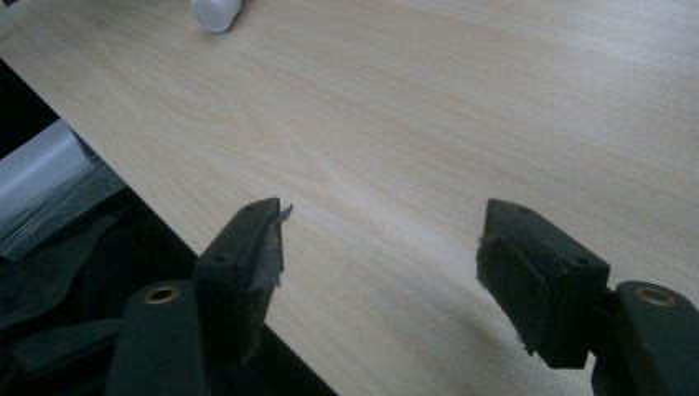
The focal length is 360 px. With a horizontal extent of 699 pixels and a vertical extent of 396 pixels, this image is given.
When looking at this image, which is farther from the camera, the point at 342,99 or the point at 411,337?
the point at 342,99

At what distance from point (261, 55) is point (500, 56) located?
14.3 centimetres

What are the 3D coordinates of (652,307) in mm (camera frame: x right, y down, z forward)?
(52, 18, 61)

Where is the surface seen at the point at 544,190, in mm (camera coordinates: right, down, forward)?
(78, -3, 141)

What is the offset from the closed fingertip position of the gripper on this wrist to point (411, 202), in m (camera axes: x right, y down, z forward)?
(0.018, -0.007, 0.039)

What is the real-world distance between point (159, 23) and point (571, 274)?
32.4cm

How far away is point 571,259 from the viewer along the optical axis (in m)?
0.067

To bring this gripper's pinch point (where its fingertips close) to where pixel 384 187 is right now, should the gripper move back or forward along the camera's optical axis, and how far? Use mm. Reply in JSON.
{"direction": "forward", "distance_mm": 45}

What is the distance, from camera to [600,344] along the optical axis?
0.067 m

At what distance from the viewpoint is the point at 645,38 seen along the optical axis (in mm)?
169

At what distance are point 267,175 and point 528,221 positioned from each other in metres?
0.125

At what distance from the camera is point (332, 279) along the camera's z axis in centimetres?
14.1

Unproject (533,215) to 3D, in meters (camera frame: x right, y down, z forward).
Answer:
(0.045, 0.004, 0.086)

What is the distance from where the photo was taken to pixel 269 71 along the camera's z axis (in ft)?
0.717

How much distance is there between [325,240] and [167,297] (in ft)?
0.284

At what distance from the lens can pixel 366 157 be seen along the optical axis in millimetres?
168

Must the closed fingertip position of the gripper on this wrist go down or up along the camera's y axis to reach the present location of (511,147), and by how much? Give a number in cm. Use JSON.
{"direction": "up", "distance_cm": 3.1}

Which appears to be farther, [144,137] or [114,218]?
[114,218]

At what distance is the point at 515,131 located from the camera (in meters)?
0.159

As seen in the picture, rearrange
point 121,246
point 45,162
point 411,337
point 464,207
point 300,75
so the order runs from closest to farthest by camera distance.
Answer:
point 411,337
point 464,207
point 300,75
point 121,246
point 45,162

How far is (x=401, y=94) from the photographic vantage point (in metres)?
0.185

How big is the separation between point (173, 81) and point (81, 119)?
0.066m

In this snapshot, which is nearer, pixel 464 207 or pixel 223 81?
pixel 464 207

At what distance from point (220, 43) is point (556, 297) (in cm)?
25.5

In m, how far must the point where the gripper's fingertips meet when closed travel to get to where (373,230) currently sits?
0.036

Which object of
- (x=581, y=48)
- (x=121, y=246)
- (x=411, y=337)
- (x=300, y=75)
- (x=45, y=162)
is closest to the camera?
(x=411, y=337)

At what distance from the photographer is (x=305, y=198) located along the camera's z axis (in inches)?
6.45
